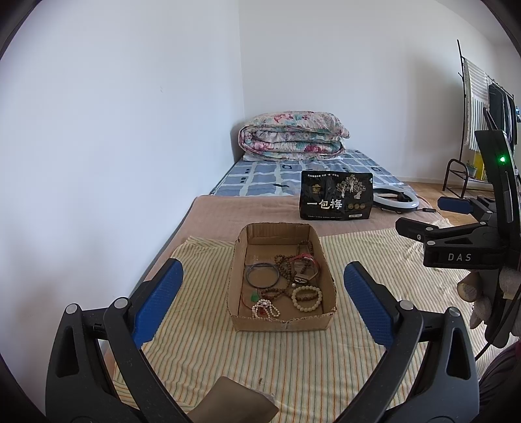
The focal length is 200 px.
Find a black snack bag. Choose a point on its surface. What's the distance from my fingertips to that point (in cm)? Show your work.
Where the fingertips would meet: at (261, 257), depth ≈ 13.1 cm
Black snack bag: at (335, 195), depth ≈ 58.7 cm
Forward = object depth − fingertip depth = 58.7 − 13.1 = 45.6 cm
Right of the fingertips ≈ 22.8 cm
Down from the fingertips ≈ -6.4 cm
Straight-line distance = √(forward² + right² + down²) = √(45.6² + 22.8² + (-6.4)²) = 51.4 cm
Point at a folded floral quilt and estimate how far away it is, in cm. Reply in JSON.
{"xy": [290, 137], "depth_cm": 126.6}
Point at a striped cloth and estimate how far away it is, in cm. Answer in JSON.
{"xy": [293, 358], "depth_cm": 24.5}
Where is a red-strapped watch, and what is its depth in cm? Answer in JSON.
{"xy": [304, 267], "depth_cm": 41.8}
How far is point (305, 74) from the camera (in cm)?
144.5
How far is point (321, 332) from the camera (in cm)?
28.3
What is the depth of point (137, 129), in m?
0.398
